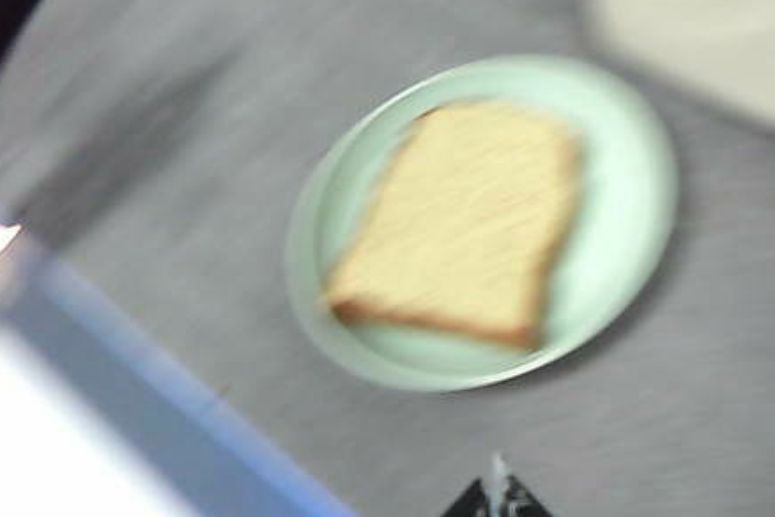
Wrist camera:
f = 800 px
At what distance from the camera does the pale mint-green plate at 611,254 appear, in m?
0.418 metres from the camera.
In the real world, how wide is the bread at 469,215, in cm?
Somewhere near 10.7 centimetres.
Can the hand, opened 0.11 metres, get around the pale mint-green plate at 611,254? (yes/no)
No
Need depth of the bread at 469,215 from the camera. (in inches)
About 16.7 inches.
